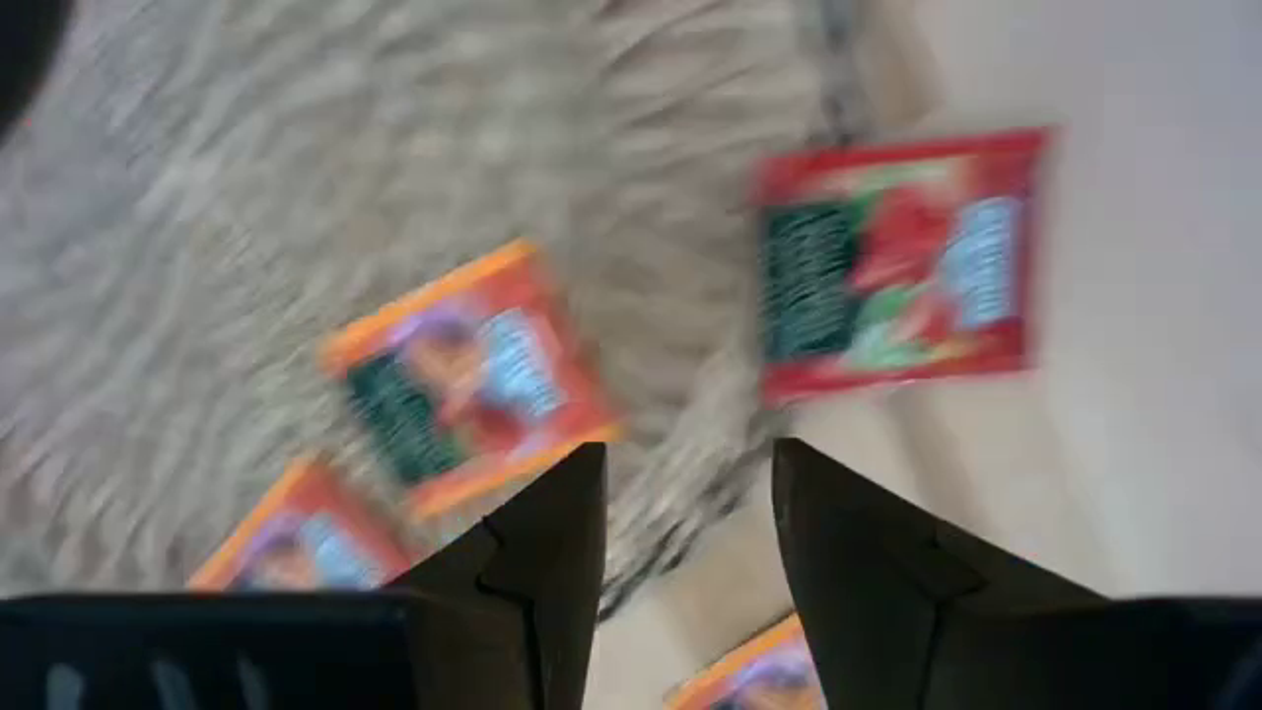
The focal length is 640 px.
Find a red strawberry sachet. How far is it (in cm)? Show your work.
Pixel: (900, 219)
Edges: (766, 280), (1031, 253)
Apparent span = √((1031 − 766)² + (280 − 253)²) = 266 px
Physical span ≈ 6.7 cm
Depth = focal length × physical span / apparent span = 640 × 6.7 / 266 = 16.1 cm
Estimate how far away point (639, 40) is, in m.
0.162
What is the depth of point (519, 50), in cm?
16.6
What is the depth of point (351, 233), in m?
0.187
